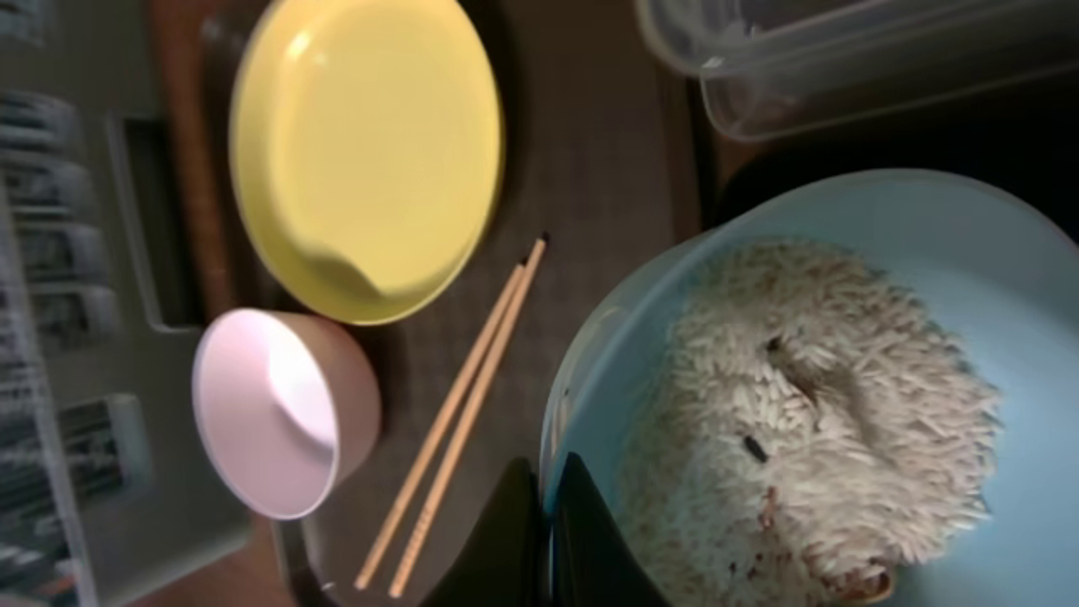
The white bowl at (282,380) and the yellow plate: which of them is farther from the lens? the white bowl
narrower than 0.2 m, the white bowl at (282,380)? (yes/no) yes
